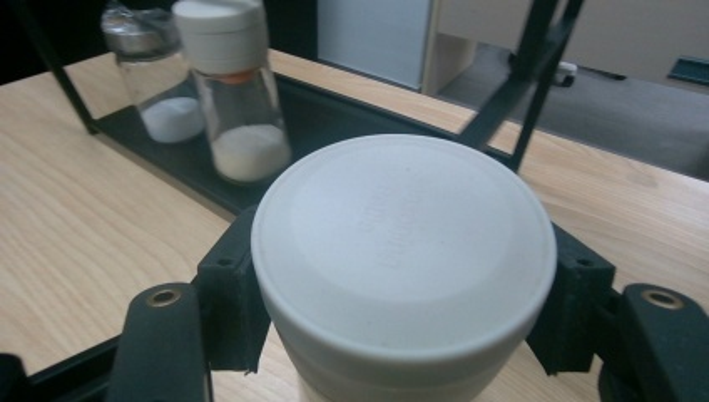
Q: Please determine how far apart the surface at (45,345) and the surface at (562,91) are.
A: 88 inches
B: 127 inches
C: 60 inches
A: A
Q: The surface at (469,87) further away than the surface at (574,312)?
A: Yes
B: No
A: A
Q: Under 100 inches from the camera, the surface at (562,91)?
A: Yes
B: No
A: A
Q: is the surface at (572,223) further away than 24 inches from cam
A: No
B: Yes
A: A
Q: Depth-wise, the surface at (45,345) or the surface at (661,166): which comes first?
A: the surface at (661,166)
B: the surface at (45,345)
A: B
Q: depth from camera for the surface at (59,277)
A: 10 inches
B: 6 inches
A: A
